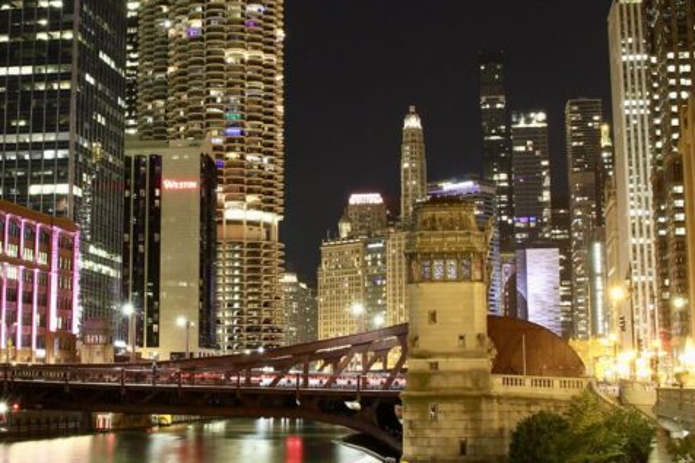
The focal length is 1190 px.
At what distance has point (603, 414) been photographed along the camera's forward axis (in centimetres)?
7772

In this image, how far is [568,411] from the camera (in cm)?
7730

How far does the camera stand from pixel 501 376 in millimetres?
81493

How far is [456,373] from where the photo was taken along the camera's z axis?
80.8 metres
